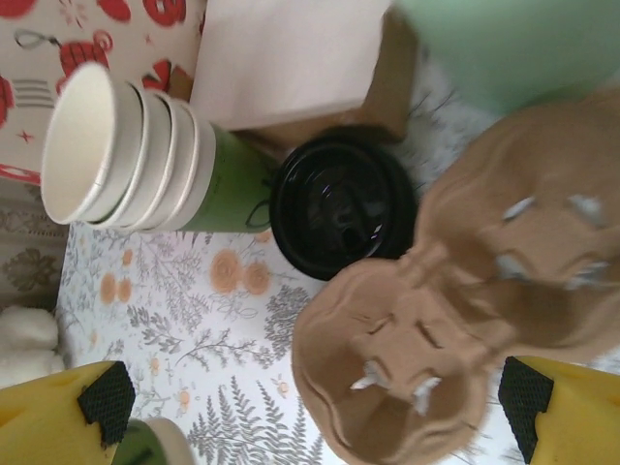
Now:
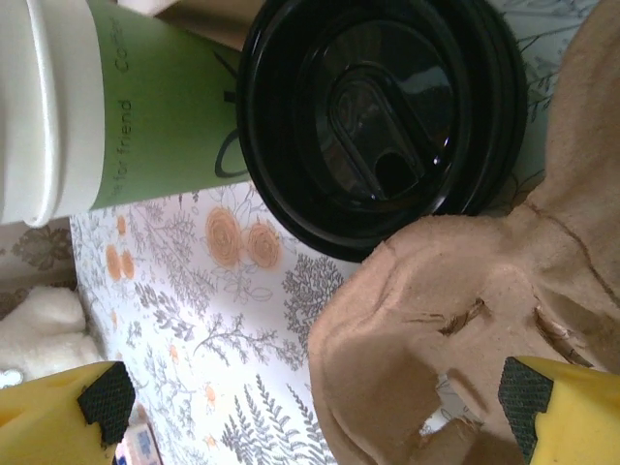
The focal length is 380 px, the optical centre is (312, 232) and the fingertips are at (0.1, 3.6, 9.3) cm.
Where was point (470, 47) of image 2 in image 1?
[392, 184]
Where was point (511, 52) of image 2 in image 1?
[407, 189]
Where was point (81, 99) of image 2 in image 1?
[203, 173]
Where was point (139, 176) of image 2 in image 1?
[211, 216]
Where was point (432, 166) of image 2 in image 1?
[370, 238]
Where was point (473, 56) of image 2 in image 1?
[392, 188]
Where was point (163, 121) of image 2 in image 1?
[232, 189]
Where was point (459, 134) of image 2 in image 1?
[383, 222]
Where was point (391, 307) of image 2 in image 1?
[343, 305]
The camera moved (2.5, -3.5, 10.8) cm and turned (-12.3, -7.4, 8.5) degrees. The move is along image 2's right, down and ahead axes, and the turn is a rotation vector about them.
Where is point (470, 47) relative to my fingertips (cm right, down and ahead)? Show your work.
Same point in image 1: (392, 184)
Lens distortion: small, but the parallax is too slight for a reliable depth
Depth by eye: about 9.2 cm
Right of the camera = (x - centre x) * depth / focal length = (470 - 312) * 9.2 / 380 = 3.8 cm
Down from the camera = (y - centre y) * depth / focal length = (47 - 232) * 9.2 / 380 = -4.5 cm
Offset = (right, down, depth) - fingertips = (3.8, -4.5, 9.2) - (0.1, 3.6, 9.3) = (3.7, -8.1, -0.1) cm
Between the fingers? no
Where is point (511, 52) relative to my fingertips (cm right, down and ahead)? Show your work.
Same point in image 1: (407, 189)
Lens distortion: small
Without the rotation = (407, 189) rotated by (12.3, 7.4, -8.5) degrees = (453, 80)
Parallax in x = 453 - 511 = -58 px
Pixels from centre = 453 - 312 = 141 px
Depth = (focal length * move right - pixels from centre * move ahead) / parallax = (380 * 2.5 - 141 * 10.8) / (-58) = (950 - 1522.8) / (-58) = -572.8 / (-58) = 9.9 cm
Right of the camera = (x - centre x) * depth / focal length = (511 - 312) * 9.9 / 380 = 5.2 cm
Down from the camera = (y - centre y) * depth / focal length = (52 - 232) * 9.9 / 380 = -4.7 cm
Offset = (right, down, depth) - fingertips = (5.2, -4.7, 9.9) - (0.1, 3.6, 9.3) = (5.1, -8.3, 0.6) cm
Between the fingers? no
